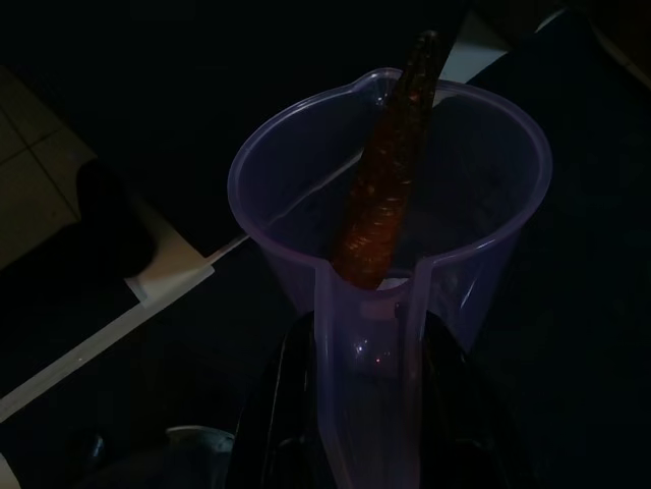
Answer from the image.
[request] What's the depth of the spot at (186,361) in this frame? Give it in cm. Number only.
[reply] 59.5
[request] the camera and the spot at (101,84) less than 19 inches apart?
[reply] Yes
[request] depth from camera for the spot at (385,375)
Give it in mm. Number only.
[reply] 96
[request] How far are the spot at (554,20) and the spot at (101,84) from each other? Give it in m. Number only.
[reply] 0.838
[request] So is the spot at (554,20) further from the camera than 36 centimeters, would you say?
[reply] Yes
